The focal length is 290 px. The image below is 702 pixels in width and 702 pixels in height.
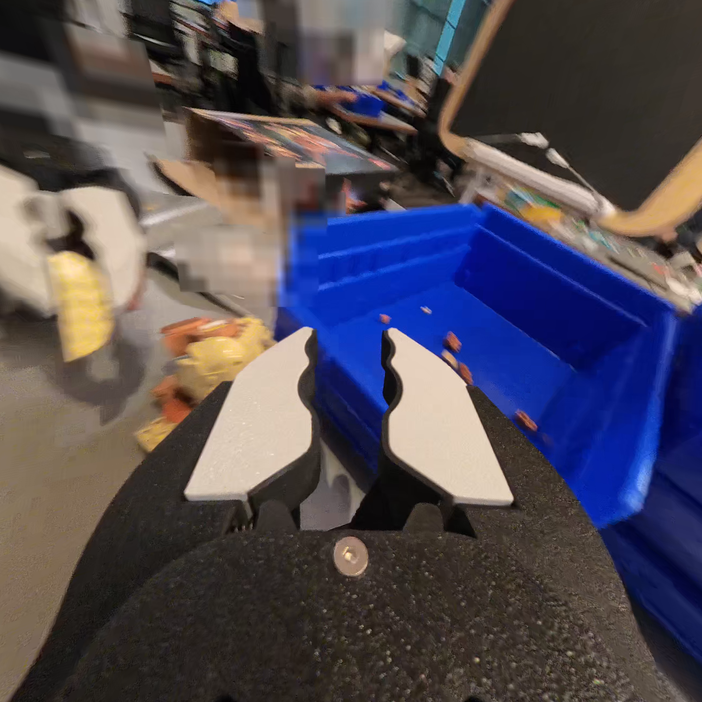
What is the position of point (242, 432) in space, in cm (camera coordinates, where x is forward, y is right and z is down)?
(7.6, -2.8, 2.1)

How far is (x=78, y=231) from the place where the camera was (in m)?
0.170

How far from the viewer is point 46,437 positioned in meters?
0.185

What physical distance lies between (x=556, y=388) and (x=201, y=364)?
335 mm

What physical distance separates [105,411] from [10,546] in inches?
3.14

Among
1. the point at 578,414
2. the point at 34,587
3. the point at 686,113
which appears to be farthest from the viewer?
the point at 686,113

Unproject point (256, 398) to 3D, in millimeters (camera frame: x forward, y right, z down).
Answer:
(87, -28, 14)

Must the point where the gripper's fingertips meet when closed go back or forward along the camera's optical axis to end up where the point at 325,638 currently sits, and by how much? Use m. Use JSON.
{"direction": "back", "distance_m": 0.103}

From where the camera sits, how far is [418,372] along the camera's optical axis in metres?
0.100

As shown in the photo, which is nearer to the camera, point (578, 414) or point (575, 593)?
point (575, 593)

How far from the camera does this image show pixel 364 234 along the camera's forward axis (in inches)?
9.28

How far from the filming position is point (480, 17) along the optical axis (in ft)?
15.541

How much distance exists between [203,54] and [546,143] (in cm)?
467.6

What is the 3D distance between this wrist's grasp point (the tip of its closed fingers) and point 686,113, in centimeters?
47.0

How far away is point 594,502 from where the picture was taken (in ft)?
0.394

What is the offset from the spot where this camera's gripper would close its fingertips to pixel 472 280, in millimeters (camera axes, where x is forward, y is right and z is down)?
(248, 162, -85)

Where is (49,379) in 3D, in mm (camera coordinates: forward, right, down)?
(210, -215, 20)

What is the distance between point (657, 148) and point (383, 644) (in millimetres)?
524

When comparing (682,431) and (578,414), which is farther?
(578,414)

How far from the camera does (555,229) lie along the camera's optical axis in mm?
1398

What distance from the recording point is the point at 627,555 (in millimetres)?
183

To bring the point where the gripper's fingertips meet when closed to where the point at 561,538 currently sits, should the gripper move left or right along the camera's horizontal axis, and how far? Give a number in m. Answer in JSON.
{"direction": "right", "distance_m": 0.041}

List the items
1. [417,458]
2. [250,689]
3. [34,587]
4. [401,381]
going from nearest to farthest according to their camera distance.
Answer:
[250,689], [417,458], [401,381], [34,587]

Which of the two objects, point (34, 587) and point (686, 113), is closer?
point (34, 587)

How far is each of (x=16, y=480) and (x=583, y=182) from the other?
59.8 centimetres

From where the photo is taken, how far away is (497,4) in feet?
1.279

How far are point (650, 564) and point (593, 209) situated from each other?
1.255ft
